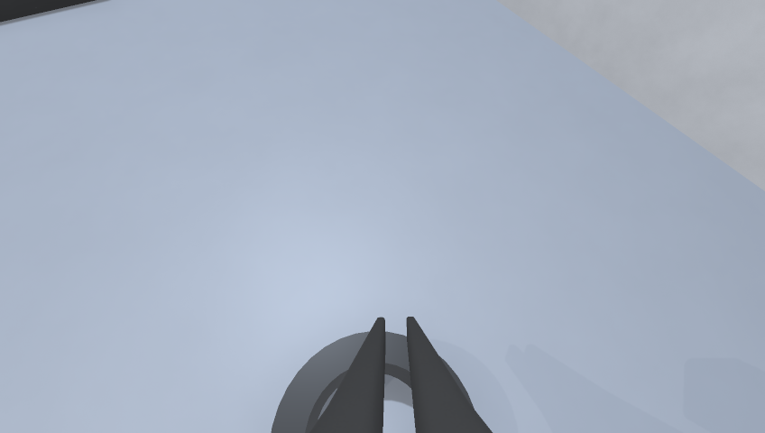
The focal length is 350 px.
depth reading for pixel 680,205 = 33 cm.
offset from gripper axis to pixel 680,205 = 28 cm right, 3 cm up.
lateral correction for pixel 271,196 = Left.
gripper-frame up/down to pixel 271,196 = 4 cm up.
